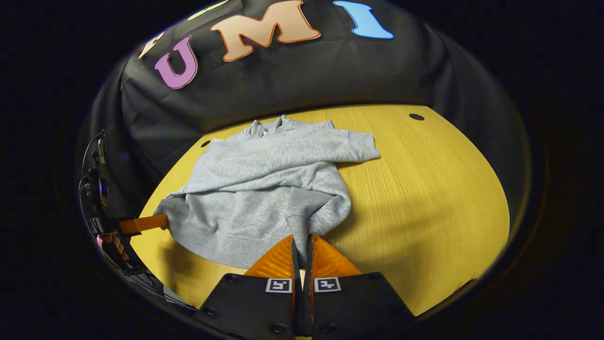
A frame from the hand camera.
1. Depth estimate for point (412,213), please. [inches] Return JSON.
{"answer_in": 6.7}
2. What's the range from the camera to point (386,165)? [inches] Return JSON.
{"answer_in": 9.8}
3. What's the camera's distance to point (390,236)? [inches] Return JSON.
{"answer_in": 6.2}
4. Is distance camera to point (343,238) smaller than 4.7 inches? Return JSON.
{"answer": false}
5. between point (394,156) and point (329,73) which is further from camera
Return JSON.
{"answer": "point (329,73)"}
6. What is the distance between the camera and point (312,142)? [inches] Return JSON.
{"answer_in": 11.8}
